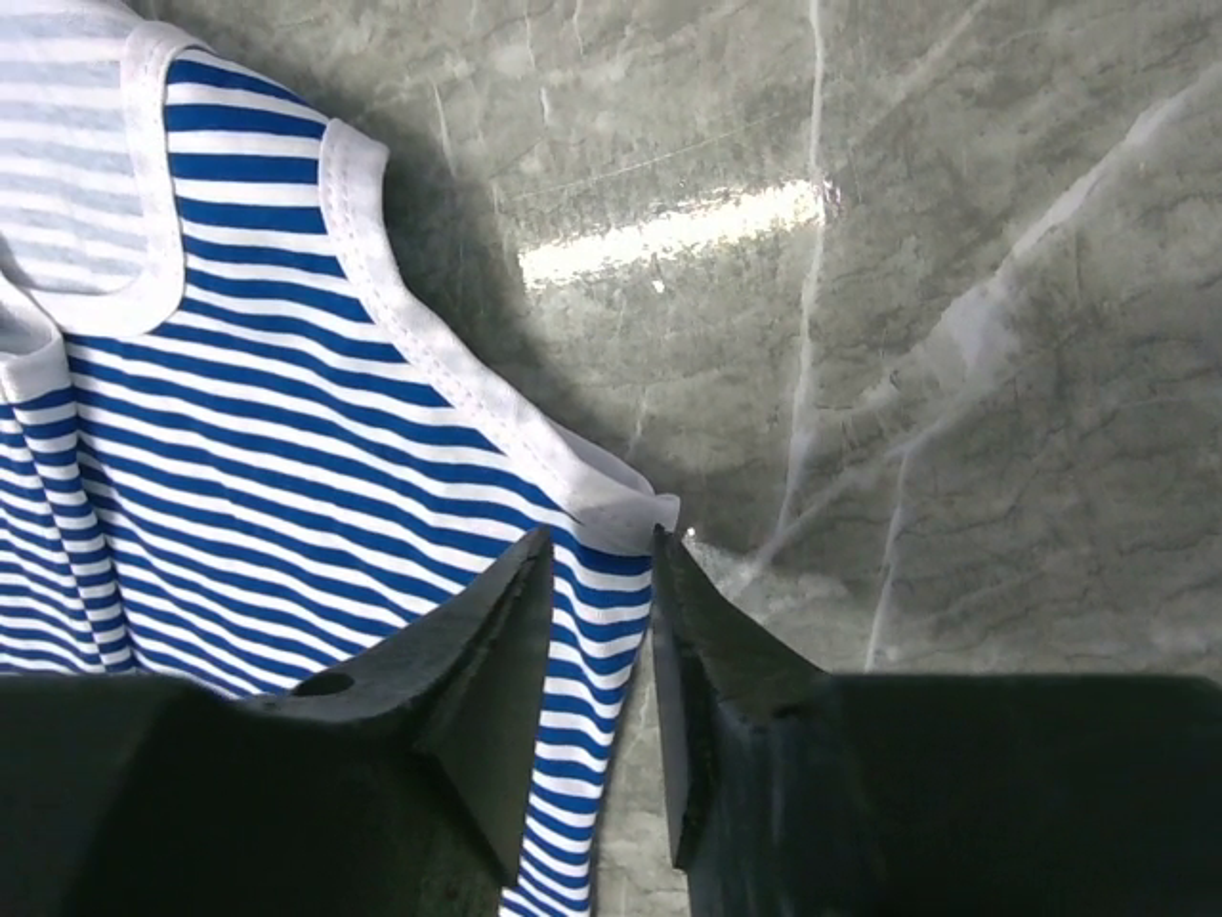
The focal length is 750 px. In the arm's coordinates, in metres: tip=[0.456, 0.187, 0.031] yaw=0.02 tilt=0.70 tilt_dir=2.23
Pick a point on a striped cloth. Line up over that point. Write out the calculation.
Striped cloth: at (260, 467)
Going straight down, the gripper lands at: (610, 538)
Gap right in the picture ≈ -0.105 m
Gap up in the picture ≈ -0.002 m
Picture right, in the arm's axes = (cos(yaw), sin(yaw)) = (cos(0.02), sin(0.02)) = (1.000, 0.020)
Picture up, in the arm's axes = (-sin(yaw), cos(yaw)) = (-0.020, 1.000)
Move = gap right × picture right + gap up × picture up = -0.105 × (1.000, 0.020) + (-0.002) × (-0.020, 1.000) = (-0.105, -0.004) m
New position = tip + move = (0.456, 0.187) + (-0.105, -0.004) = (0.351, 0.183) m
Distance to move = √((-0.105)² + (-0.004)²) = 0.105 m
Lined up already (within 0.02 m)? 0.105 ≥ 0.02, so no
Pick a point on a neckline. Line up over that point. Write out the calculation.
Neckline: at (138, 306)
Going straight down, the gripper lands at: (610, 538)
Gap right in the picture ≈ -0.134 m
Gap up in the picture ≈ 0.040 m
Picture right, in the arm's axes = (cos(yaw), sin(yaw)) = (cos(0.02), sin(0.02)) = (1.000, 0.020)
Picture up, in the arm's axes = (-sin(yaw), cos(yaw)) = (-0.020, 1.000)
Move = gap right × picture right + gap up × picture up = -0.134 × (1.000, 0.020) + 0.040 × (-0.020, 1.000) = (-0.135, 0.037) m
New position = tip + move = (0.456, 0.187) + (-0.135, 0.037) = (0.321, 0.224) m
Distance to move = √((-0.135)² + 0.037²) = 0.140 m
Lined up already (within 0.02 m)? 0.140 ≥ 0.02, so no
